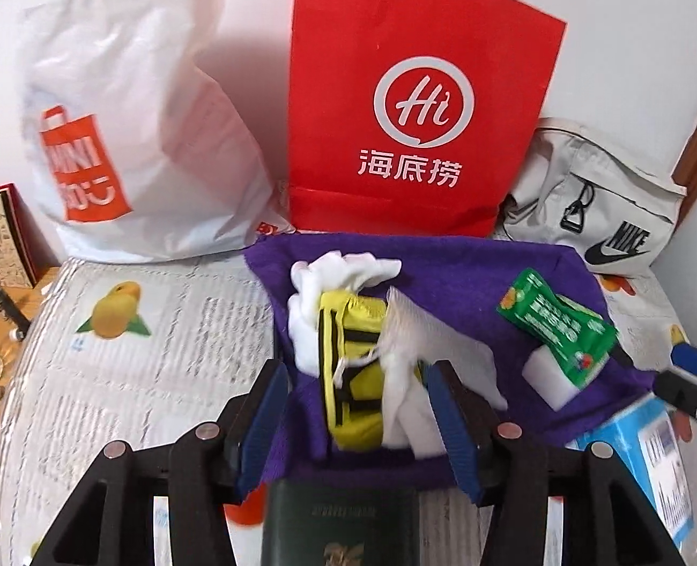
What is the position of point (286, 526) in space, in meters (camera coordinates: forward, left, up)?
(0.124, 0.030, -0.116)

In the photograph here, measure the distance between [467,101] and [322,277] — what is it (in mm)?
190

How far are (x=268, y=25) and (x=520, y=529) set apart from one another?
0.409 metres

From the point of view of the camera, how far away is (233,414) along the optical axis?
0.085m

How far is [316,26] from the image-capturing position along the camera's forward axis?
0.193 m

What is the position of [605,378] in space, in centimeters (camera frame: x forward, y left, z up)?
(24.3, -25.4, -9.5)

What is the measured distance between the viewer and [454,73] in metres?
0.217

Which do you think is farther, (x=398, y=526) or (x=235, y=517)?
(x=235, y=517)

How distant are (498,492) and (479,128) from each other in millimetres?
281

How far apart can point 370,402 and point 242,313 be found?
13.8 cm

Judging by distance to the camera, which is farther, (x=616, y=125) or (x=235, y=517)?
(x=616, y=125)

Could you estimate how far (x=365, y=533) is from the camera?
0.409 feet

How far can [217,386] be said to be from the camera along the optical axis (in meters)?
0.226

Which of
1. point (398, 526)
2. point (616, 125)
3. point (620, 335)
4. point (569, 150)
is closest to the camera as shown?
point (398, 526)

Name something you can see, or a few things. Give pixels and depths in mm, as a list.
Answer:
- white Nike bag (600,211): 303 mm
- white sponge block (551,378): 226 mm
- white plastic bag (139,126): 163 mm
- white sheet (439,340): 219 mm
- white glove-like cloth (342,276): 233 mm
- red paper bag (417,115): 248 mm

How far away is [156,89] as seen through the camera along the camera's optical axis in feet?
0.504

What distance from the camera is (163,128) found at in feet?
0.562

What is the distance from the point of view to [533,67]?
0.204 metres
